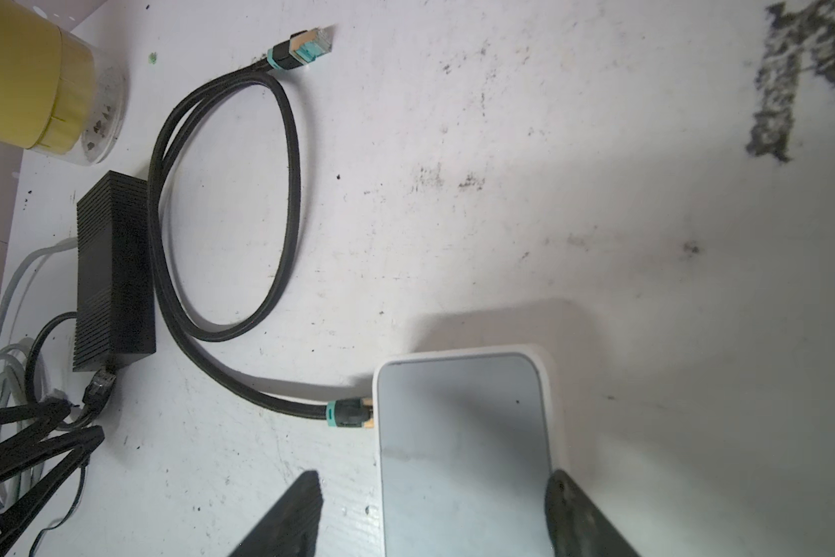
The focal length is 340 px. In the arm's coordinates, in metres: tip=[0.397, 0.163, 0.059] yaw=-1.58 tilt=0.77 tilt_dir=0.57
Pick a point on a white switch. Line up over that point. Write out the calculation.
White switch: pixel (464, 441)
Spot straight below the gripper: (464, 463)
Gap right in the picture ~ 0.000 m
Gap up in the picture ~ 0.006 m
Picture right, in the arm's axes = (cos(yaw), sin(yaw)) = (cos(-1.58), sin(-1.58)) = (-0.009, -1.000)
Picture up, in the arm's axes = (-sin(yaw), cos(yaw)) = (1.000, -0.009)
Move = gap right * picture right + gap up * picture up = 0.000 * (-0.009, -1.000) + 0.006 * (1.000, -0.009) = (0.006, 0.000) m
Target = tip + move = (0.397, 0.163) + (0.006, 0.000) = (0.403, 0.163) m
Distance to move = sqrt(0.006**2 + 0.000**2) = 0.006 m
Already lined up (within 0.02 m)? 0.006 < 0.02, so yes
